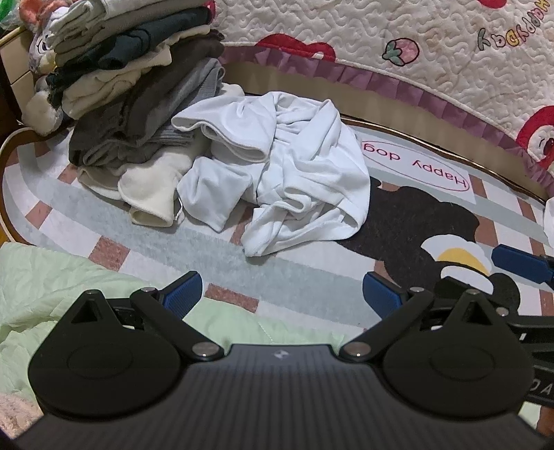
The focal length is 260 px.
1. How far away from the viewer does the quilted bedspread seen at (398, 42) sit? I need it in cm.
The camera is 39.2 centimeters from the quilted bedspread seen at (398, 42).
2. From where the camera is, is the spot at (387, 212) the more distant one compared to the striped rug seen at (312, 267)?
yep
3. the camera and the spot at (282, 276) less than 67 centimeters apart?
yep
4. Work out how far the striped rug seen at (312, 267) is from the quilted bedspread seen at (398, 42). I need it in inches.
Around 18.3 inches.
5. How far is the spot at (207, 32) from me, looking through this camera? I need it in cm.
Around 39.3 centimeters.
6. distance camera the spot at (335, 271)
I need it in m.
0.342 meters, roughly.
